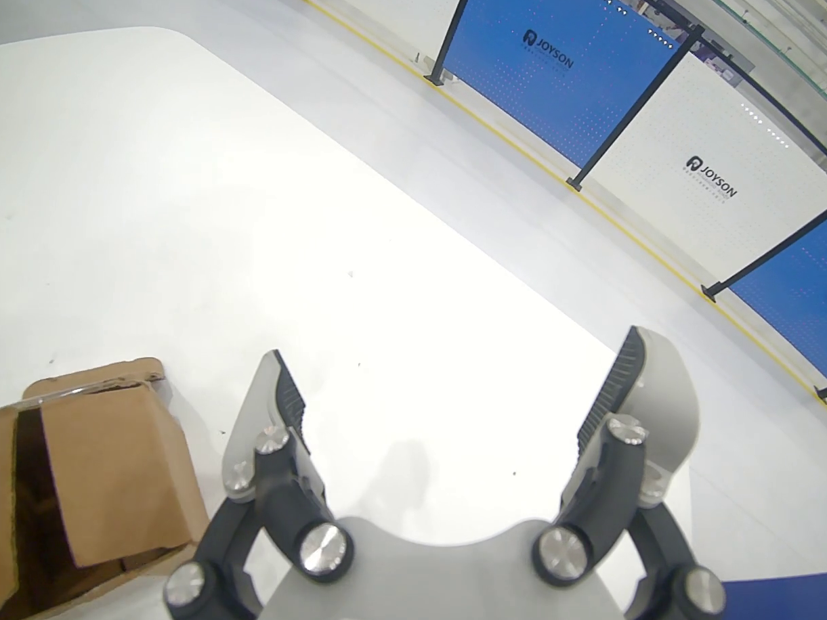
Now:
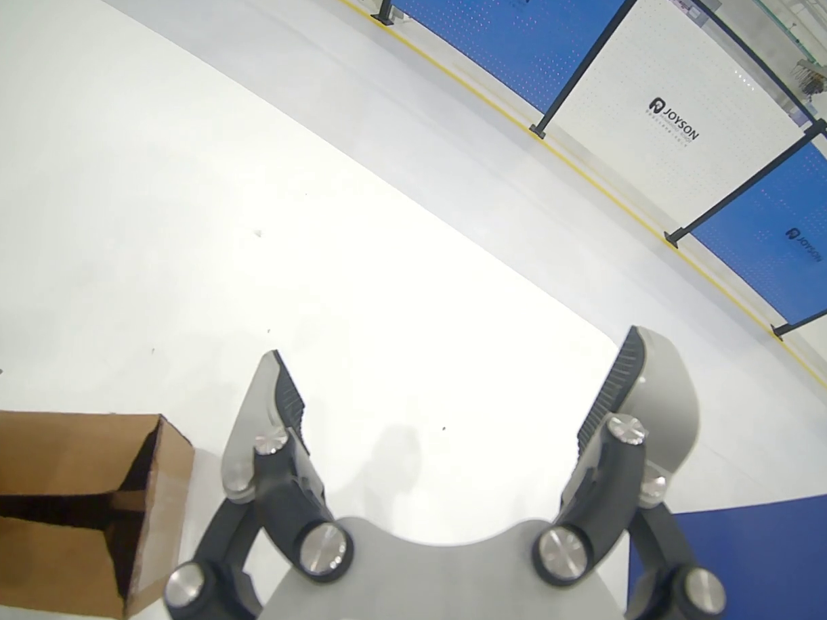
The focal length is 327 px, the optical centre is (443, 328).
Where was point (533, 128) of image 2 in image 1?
[569, 181]
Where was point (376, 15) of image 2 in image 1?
[428, 76]
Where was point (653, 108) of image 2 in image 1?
[691, 166]
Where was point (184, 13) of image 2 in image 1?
[258, 66]
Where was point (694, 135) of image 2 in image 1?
[732, 193]
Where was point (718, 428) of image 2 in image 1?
[760, 494]
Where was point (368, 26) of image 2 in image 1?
[420, 85]
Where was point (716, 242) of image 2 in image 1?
[755, 298]
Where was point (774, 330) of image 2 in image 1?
[818, 392]
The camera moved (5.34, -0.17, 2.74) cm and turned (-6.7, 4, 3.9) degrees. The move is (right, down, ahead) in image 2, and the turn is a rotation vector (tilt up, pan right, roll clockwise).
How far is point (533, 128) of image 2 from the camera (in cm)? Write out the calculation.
Match in image 1: (569, 181)
Lens distortion: small
Without the rotation = (569, 181) rotated by (6.7, -4, -3.9) degrees = (539, 129)
Disparity in x = 539 − 533 = 6 px, too small to triangulate
Estimated depth ≈ 265.7 cm
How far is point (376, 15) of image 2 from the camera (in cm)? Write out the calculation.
Match in image 1: (428, 76)
Lens distortion: too large to triangulate
Estimated depth ≈ 235.3 cm
